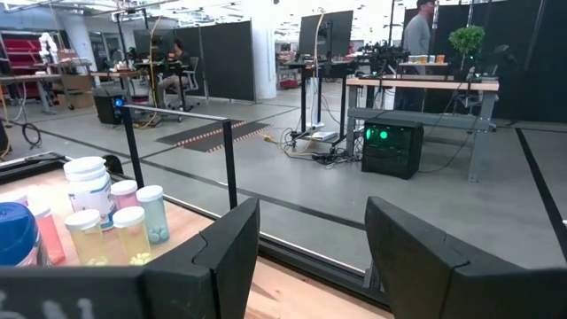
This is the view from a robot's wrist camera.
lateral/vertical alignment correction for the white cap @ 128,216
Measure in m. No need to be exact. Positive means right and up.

[-0.16, -0.09]

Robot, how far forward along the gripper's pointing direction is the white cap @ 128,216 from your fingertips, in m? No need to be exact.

0.13

